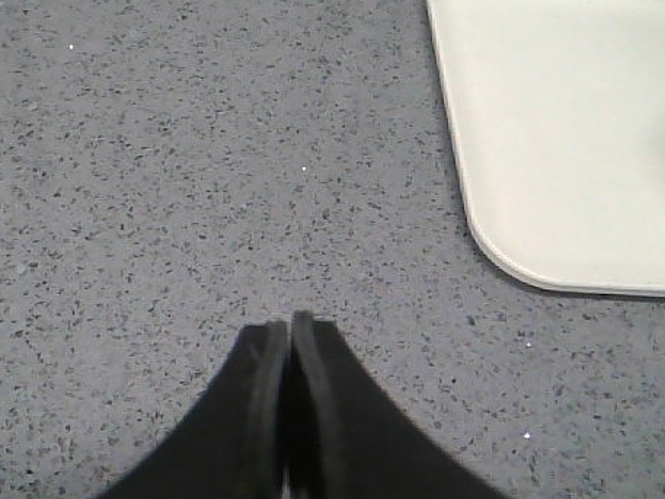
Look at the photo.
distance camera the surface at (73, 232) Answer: Roughly 28.6 cm from the viewpoint.
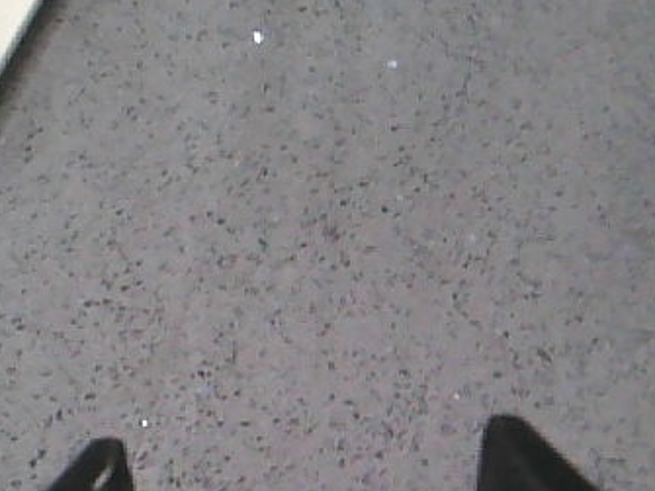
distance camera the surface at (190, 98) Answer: Roughly 37.7 cm from the viewpoint.
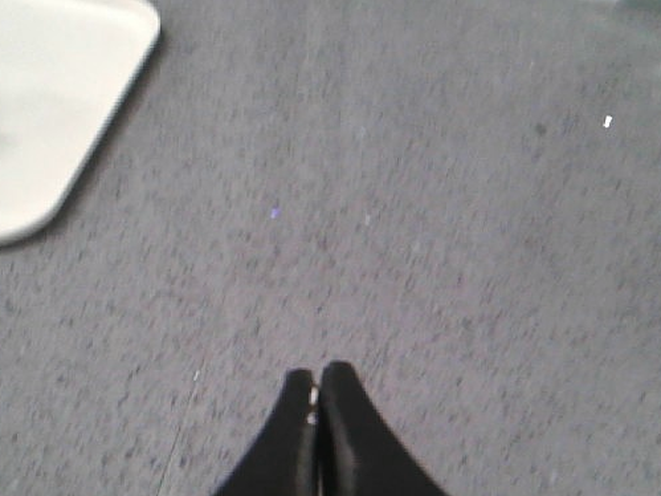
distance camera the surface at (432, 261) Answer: Roughly 35.2 cm from the viewpoint.
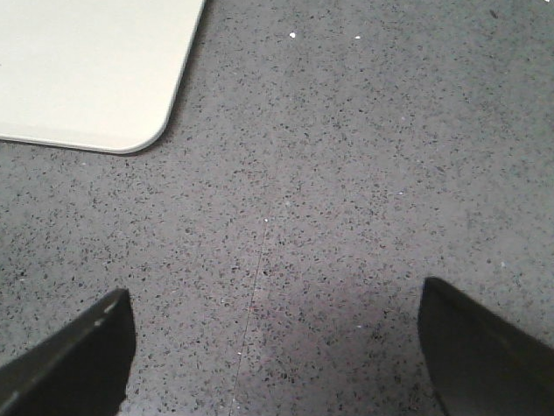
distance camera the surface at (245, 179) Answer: Roughly 32.9 cm from the viewpoint.
